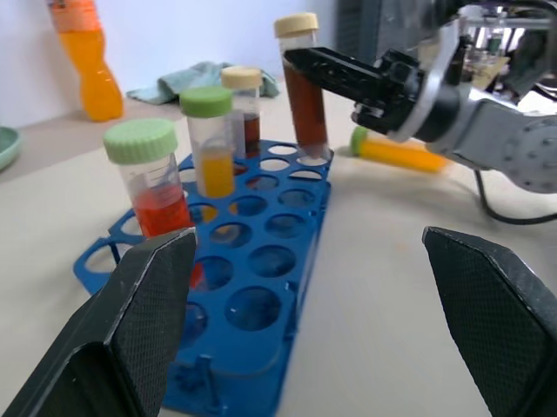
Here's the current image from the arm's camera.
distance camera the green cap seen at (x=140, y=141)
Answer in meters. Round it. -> About 0.16 meters
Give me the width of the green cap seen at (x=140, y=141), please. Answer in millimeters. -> About 34 millimeters
